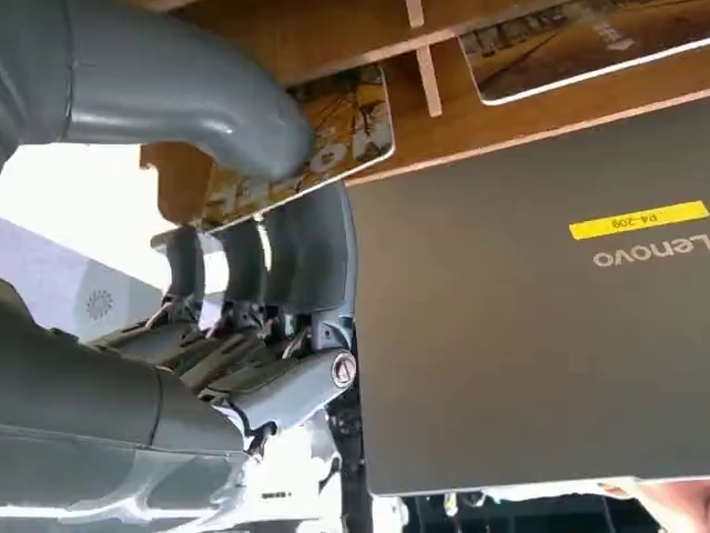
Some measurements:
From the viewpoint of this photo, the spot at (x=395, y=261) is 13.3 inches away.
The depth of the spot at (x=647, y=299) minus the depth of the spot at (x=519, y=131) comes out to 5.6 inches.
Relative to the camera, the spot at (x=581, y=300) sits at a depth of 11.5 inches.
